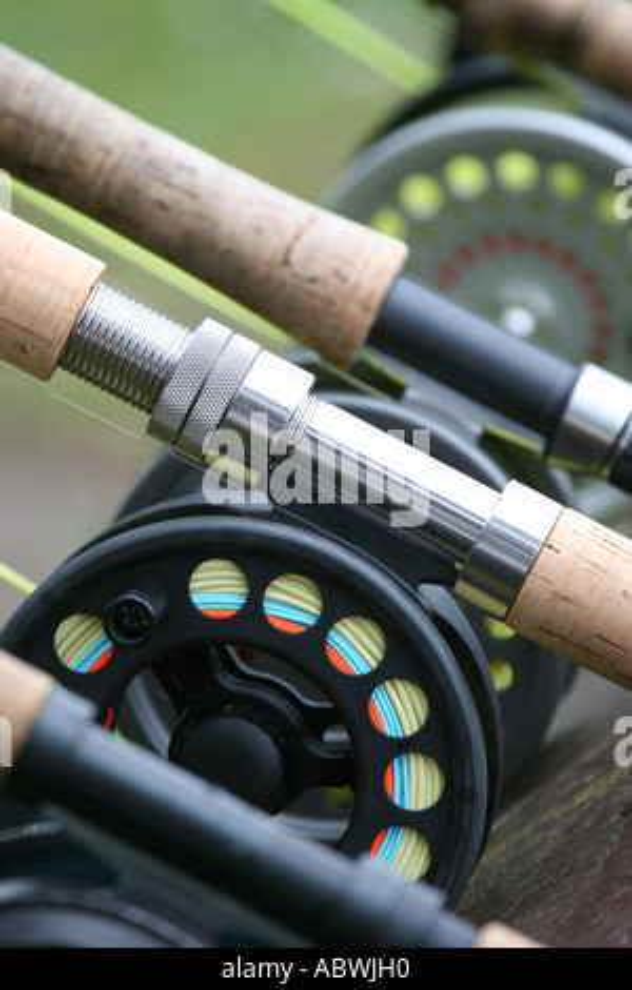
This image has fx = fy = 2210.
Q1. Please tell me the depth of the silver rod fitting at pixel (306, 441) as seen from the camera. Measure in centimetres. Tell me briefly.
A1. From the lens, the silver rod fitting at pixel (306, 441) is about 42.7 cm away.

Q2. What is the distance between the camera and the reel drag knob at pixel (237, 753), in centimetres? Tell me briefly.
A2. The camera is separated from the reel drag knob at pixel (237, 753) by 42.7 cm.

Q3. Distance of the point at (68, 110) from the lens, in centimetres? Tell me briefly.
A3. The point at (68, 110) has a depth from the camera of 48.5 cm.

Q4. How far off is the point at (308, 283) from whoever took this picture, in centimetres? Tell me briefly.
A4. Relative to the camera, the point at (308, 283) sits at a depth of 48.1 cm.

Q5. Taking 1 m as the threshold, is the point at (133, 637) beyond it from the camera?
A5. no

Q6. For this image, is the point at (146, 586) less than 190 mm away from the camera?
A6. no

